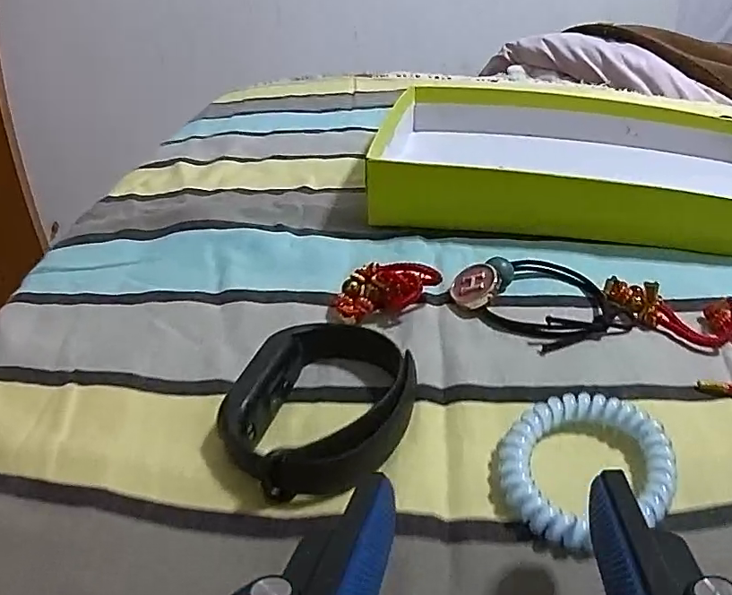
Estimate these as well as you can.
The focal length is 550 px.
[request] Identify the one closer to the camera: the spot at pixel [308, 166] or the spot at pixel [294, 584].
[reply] The spot at pixel [294, 584], I think.
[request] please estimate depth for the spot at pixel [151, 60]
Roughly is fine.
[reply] Maybe 45 inches.
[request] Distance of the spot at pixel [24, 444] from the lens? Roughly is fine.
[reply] Close to 7 inches.
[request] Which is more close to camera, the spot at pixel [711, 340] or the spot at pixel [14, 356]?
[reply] The closer one is the spot at pixel [711, 340].
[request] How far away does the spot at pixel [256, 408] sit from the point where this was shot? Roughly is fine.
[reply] The camera is 6 inches from the spot at pixel [256, 408].
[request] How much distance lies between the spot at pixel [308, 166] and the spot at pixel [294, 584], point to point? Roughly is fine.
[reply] ~11 inches
